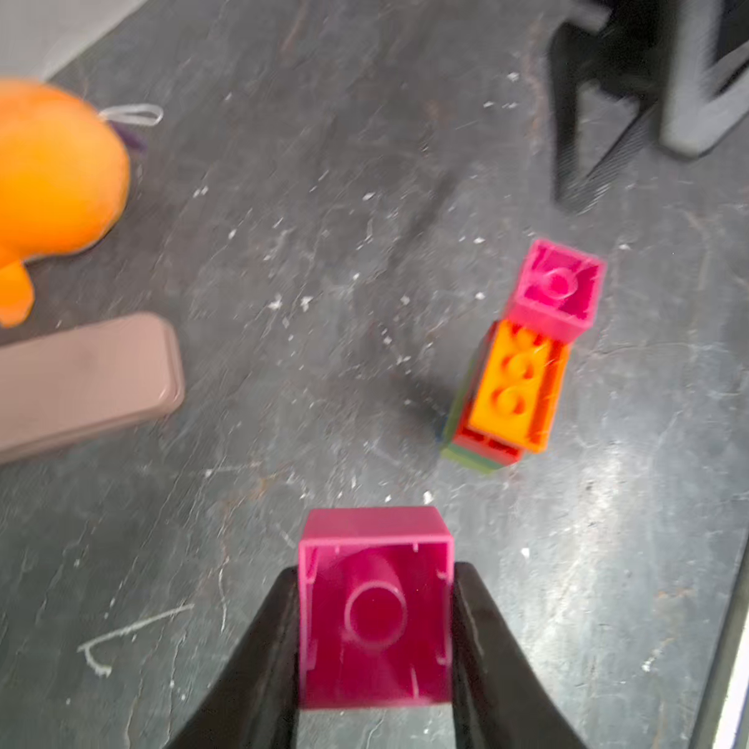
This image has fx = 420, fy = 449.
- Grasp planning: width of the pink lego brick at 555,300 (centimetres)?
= 3.3
